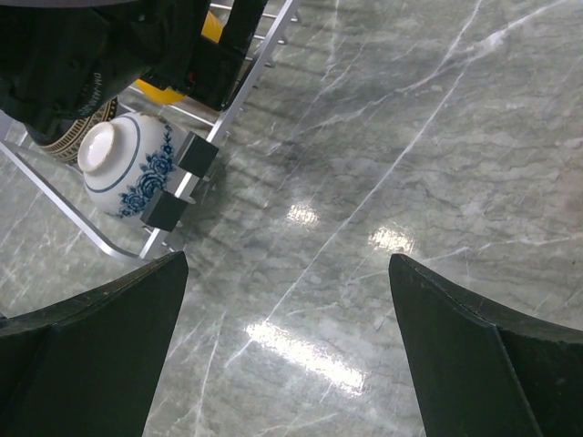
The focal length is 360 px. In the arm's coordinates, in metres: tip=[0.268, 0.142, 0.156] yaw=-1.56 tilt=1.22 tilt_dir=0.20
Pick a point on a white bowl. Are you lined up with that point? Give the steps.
White bowl: at (126, 159)
Going straight down, the gripper lands at: (381, 291)
Error right in the picture: about -0.186 m
Error up in the picture: about 0.109 m
Picture right, in the arm's axes = (cos(yaw), sin(yaw)) = (cos(-1.56), sin(-1.56)) = (0.011, -1.000)
Picture up, in the arm's axes = (-sin(yaw), cos(yaw)) = (1.000, 0.011)
Move = error right * picture right + error up * picture up = -0.186 * (0.011, -1.000) + 0.109 * (1.000, 0.011) = (0.107, 0.187) m
New position = tip + move = (0.268, 0.142) + (0.107, 0.187) = (0.375, 0.329) m
Length of the move = sqrt(0.107^2 + 0.187^2) = 0.215 m
Lined up (within 0.02 m)? 0.215 >= 0.02, so no
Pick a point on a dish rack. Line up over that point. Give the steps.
Dish rack: at (197, 152)
Going straight down, the gripper lands at: (381, 291)
Error right in the picture: about -0.124 m
Error up in the picture: about 0.110 m
Picture right, in the arm's axes = (cos(yaw), sin(yaw)) = (cos(-1.56), sin(-1.56)) = (0.011, -1.000)
Picture up, in the arm's axes = (-sin(yaw), cos(yaw)) = (1.000, 0.011)
Move = error right * picture right + error up * picture up = -0.124 * (0.011, -1.000) + 0.110 * (1.000, 0.011) = (0.109, 0.125) m
New position = tip + move = (0.268, 0.142) + (0.109, 0.125) = (0.377, 0.267) m
Length of the move = sqrt(0.109^2 + 0.125^2) = 0.166 m
Lined up before the move (within 0.02 m)? 0.166 >= 0.02, so no
